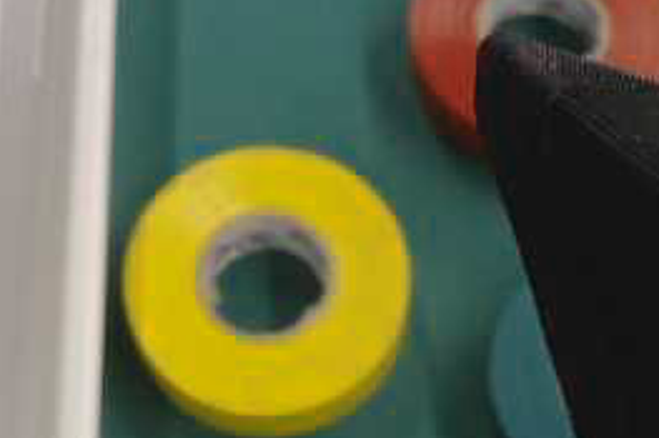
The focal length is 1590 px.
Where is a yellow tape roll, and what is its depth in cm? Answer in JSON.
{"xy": [254, 384], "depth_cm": 39.7}
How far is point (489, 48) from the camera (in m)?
0.161
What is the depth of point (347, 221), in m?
0.417
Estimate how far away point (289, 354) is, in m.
0.400
